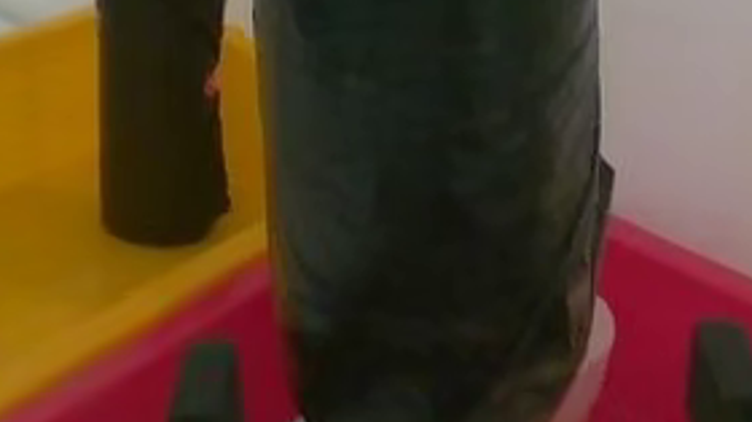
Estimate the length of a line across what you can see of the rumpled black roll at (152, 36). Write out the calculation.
Real size: about 4.5 cm
Edges: (98, 38), (222, 35)
Size in the image = sqrt((222 - 98)^2 + (38 - 35)^2) = 124 px
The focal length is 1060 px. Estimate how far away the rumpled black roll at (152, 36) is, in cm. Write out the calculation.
Distance from the camera = focal length * real size / size in the image = 1060 * 4.5 / 124 = 38.5 cm
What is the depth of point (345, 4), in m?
0.128
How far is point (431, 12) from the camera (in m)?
0.125
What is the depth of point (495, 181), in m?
0.139
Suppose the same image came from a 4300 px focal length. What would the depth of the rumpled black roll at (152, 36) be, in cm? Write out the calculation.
Distance from the camera = focal length * real size / size in the image = 4300 * 4.5 / 124 = 156.0 cm
